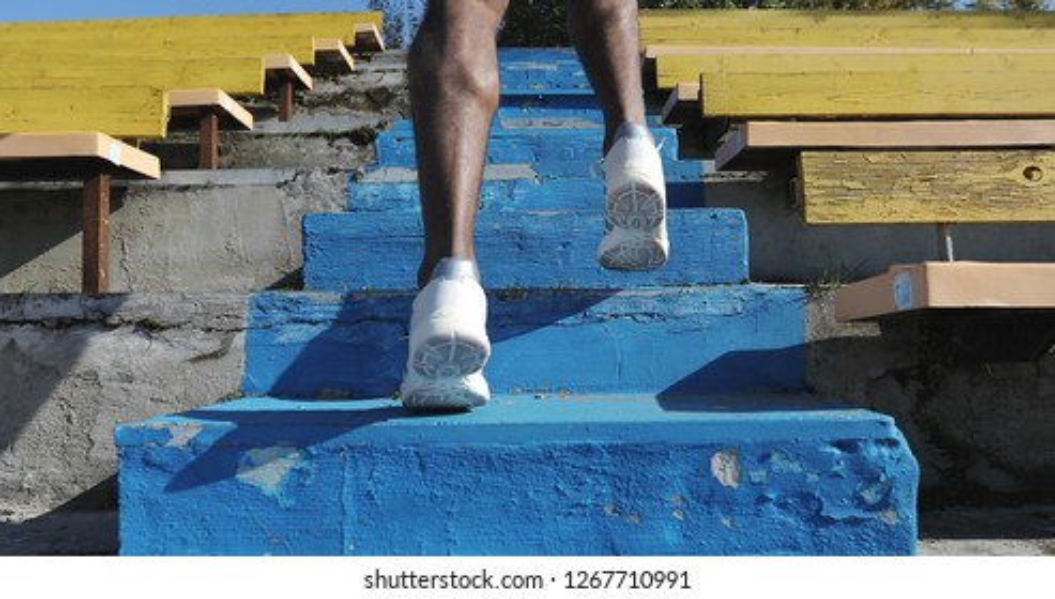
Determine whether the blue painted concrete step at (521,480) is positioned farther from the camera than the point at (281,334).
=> nope
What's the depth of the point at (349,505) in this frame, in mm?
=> The depth is 1967 mm.
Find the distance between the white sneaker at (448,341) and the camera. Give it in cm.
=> That's 185.6 cm.
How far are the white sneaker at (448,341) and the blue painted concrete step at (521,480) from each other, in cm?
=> Estimated: 23.2 cm.
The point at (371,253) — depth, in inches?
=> Looks like 104.3 in.
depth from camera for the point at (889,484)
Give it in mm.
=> Looks like 1936 mm.
